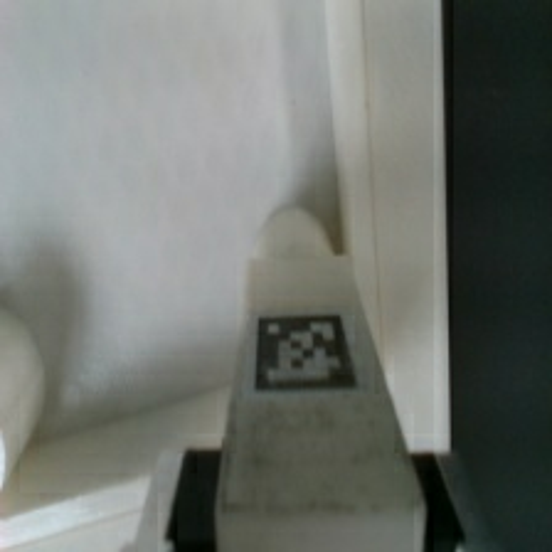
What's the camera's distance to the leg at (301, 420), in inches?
2.6 in
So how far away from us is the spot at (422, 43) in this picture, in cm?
10.6 cm
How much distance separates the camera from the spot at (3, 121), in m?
0.132 m
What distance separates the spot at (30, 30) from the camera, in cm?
12.7 cm
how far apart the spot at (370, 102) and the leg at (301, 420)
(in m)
0.062 m
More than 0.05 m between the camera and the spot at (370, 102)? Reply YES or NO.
YES
